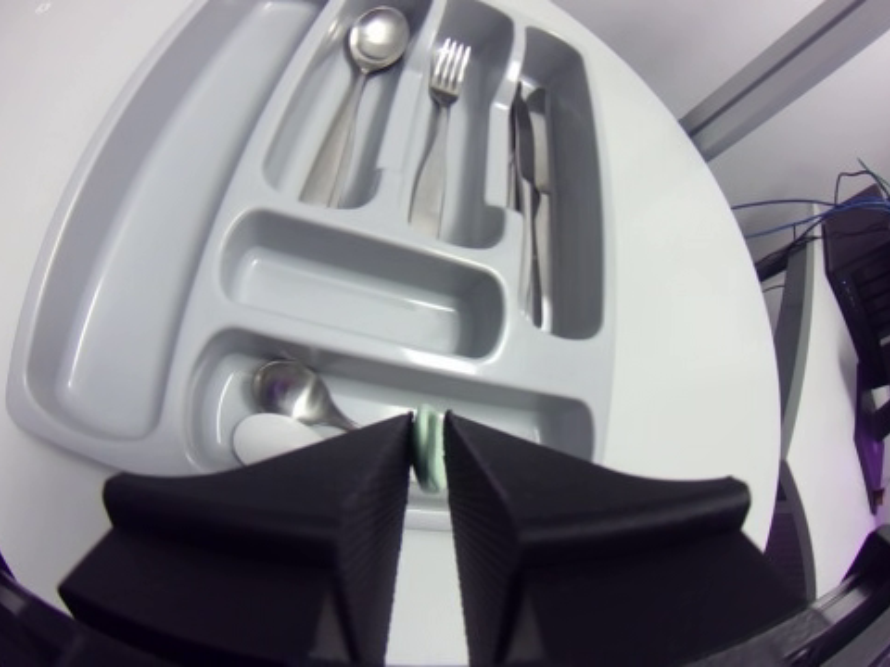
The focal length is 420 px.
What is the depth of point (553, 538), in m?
0.04
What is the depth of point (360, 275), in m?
0.20
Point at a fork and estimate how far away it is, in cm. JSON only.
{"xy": [447, 67], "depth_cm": 28.4}
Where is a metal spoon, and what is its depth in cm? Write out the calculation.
Location: (292, 395)
Edge pixels: (299, 422), (315, 372)
Size in pixels = √((315 - 299)² + (422 - 372)²) = 52 px
Physical size ≈ 2.3 cm
Distance = focal length · physical size / size in pixels = 420 · 2.3 / 52 = 18.6 cm
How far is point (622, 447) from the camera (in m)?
0.25
